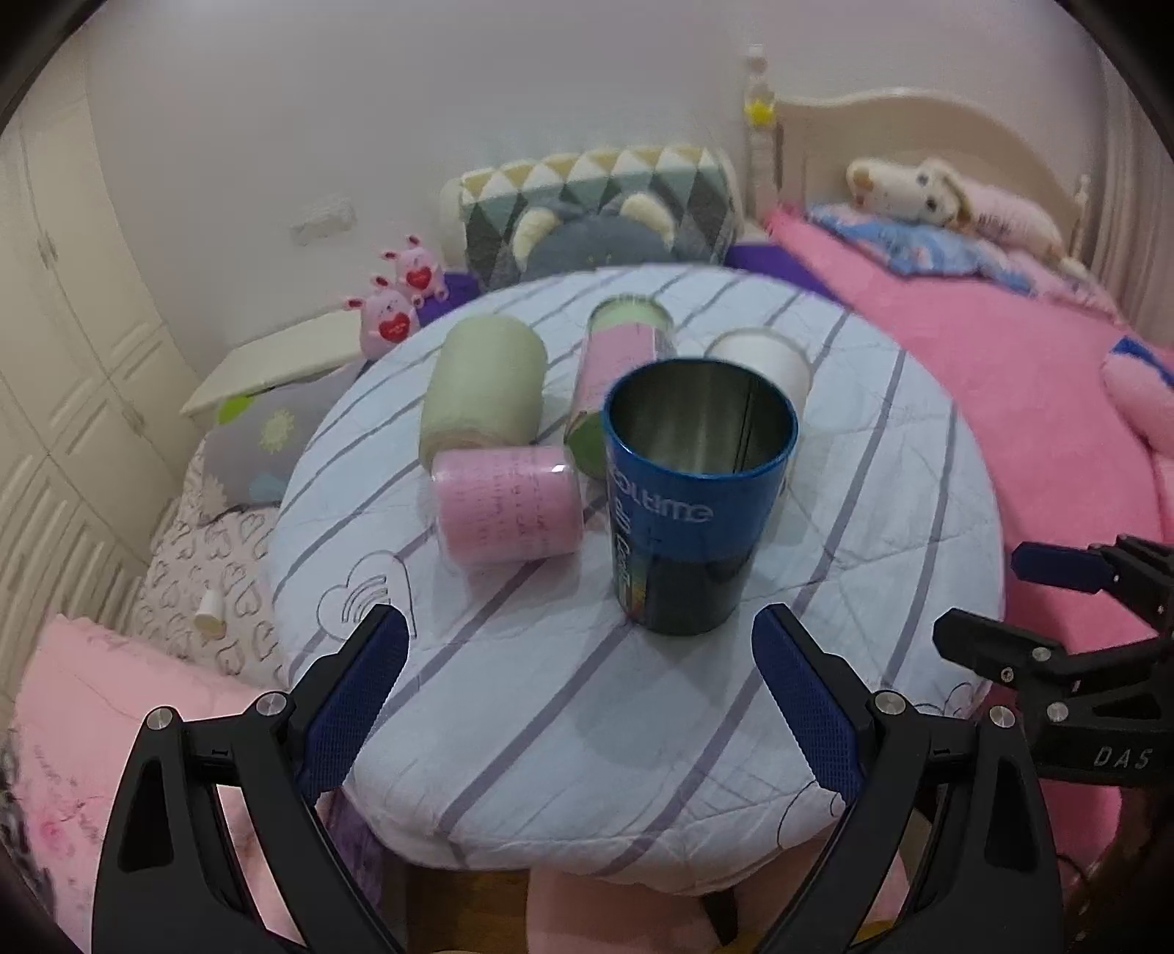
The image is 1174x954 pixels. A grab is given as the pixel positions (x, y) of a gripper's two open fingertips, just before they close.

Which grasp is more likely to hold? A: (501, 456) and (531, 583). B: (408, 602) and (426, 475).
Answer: A

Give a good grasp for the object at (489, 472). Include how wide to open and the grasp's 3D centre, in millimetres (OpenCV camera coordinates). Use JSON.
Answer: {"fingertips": [[431, 545], [587, 470]], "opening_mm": 89, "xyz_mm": [-34, 13, 227]}

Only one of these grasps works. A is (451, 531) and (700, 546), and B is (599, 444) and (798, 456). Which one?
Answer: B

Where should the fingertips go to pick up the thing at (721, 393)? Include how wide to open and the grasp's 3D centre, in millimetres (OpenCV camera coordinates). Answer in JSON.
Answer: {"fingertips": [[583, 464], [812, 481]], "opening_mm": 86, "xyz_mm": [44, -4, 160]}

